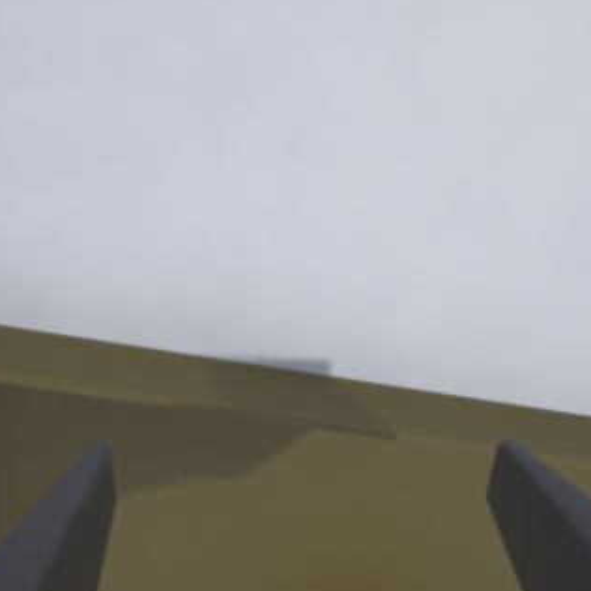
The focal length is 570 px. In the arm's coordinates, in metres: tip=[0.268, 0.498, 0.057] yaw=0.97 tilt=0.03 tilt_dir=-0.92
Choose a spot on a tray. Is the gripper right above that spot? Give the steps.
Tray: at (249, 494)
Where the gripper would land: (290, 354)
Error right in the picture ≈ -0.011 m
Error up in the picture ≈ -0.048 m
Picture right, in the arm's axes = (cos(yaw), sin(yaw)) = (cos(0.97), sin(0.97)) = (0.565, 0.825)
Picture up, in the arm's axes = (-sin(yaw), cos(yaw)) = (-0.825, 0.565)
Move = error right · picture right + error up · picture up = -0.011 · (0.565, 0.825) + (-0.048) · (-0.825, 0.565) = (0.033, -0.036) m
New position = tip + move = (0.268, 0.498) + (0.033, -0.036) = (0.301, 0.462) m
Distance to move = √(0.033² + (-0.036)²) = 0.049 m
Lined up (within 0.02 m)? 0.049 ≥ 0.02, so no
